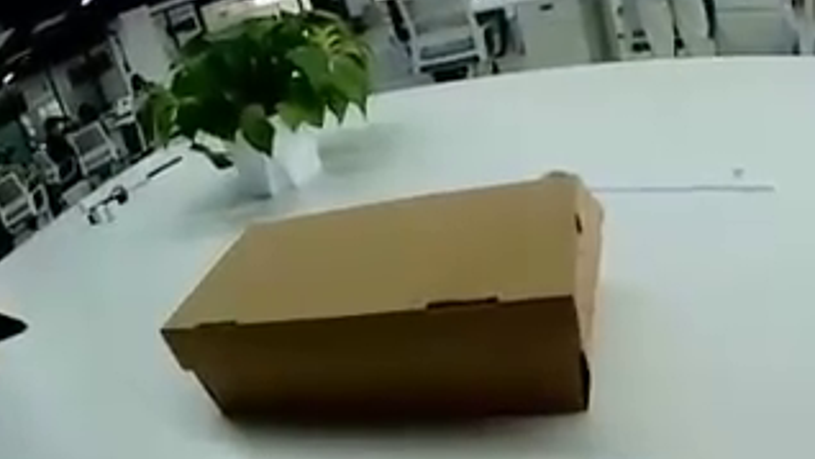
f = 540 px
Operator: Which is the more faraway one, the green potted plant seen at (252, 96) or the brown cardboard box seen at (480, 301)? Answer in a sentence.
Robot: Between the green potted plant seen at (252, 96) and the brown cardboard box seen at (480, 301), the object deeper in the scene is the green potted plant.
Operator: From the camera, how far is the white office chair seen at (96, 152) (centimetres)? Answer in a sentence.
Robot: Seen from the camera, the white office chair seen at (96, 152) lies at a depth of 473.5 cm.
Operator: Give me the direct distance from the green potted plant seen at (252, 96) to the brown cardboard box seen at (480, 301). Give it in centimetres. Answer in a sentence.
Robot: The brown cardboard box seen at (480, 301) lies at a distance from the green potted plant seen at (252, 96) of about 58.8 cm.
